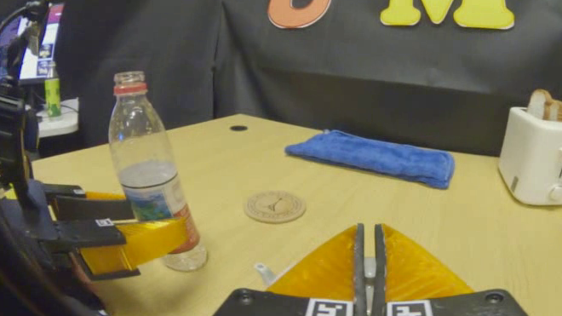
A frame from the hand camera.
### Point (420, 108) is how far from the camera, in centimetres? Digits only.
58.0

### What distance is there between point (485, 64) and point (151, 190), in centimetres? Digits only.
63.8

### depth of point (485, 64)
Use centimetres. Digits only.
42.7

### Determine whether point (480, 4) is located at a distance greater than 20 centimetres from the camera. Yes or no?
yes

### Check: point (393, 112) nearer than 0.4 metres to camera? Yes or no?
no

